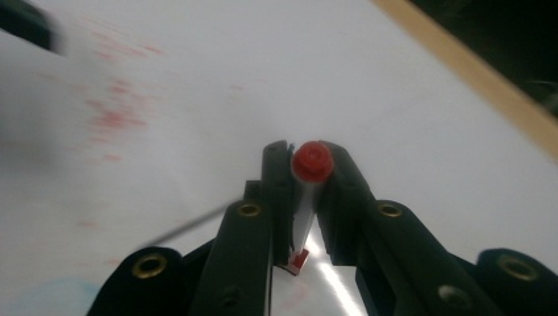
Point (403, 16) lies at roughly 38.9 cm from the camera.
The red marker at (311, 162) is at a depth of 8.6 cm.
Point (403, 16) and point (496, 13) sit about 152.0 cm from each other.
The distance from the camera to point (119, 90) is 21.9 cm.
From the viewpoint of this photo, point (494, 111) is 29.6 cm away.
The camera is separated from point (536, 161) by 26.7 cm.
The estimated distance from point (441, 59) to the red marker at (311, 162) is 33.8 cm.
